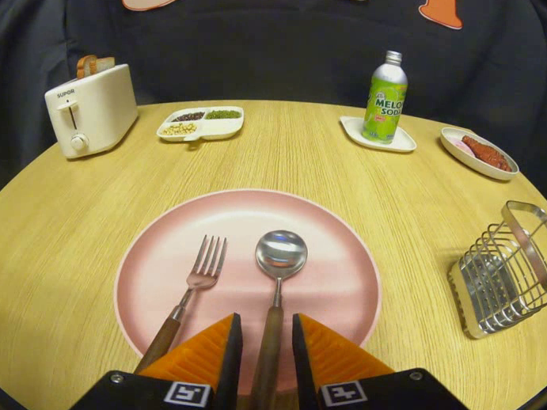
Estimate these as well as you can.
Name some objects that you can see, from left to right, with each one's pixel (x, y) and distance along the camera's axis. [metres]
1. bread slice: [89, 65], 0.302 m
2. white toaster: [90, 115], 0.316 m
3. white divided dish: [205, 129], 0.407 m
4. metal fork: [209, 262], 0.210 m
5. pink plate: [338, 286], 0.192 m
6. green bottle: [389, 85], 0.325 m
7. white divided dish: [402, 142], 0.413 m
8. white divided dish: [451, 138], 0.436 m

